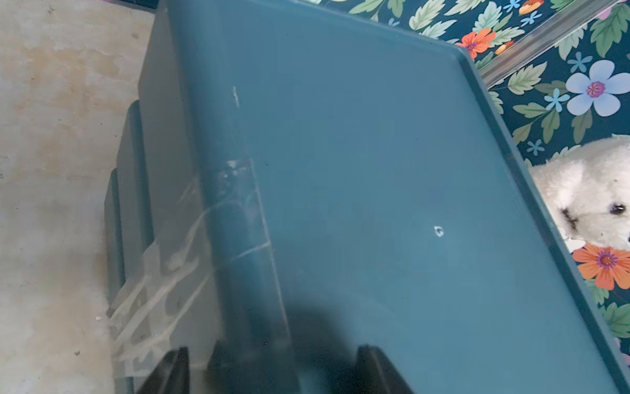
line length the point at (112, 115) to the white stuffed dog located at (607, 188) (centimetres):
55.5
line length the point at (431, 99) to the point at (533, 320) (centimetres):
10.4
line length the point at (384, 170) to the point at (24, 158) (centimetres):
27.7
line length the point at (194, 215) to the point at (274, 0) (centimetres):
9.6
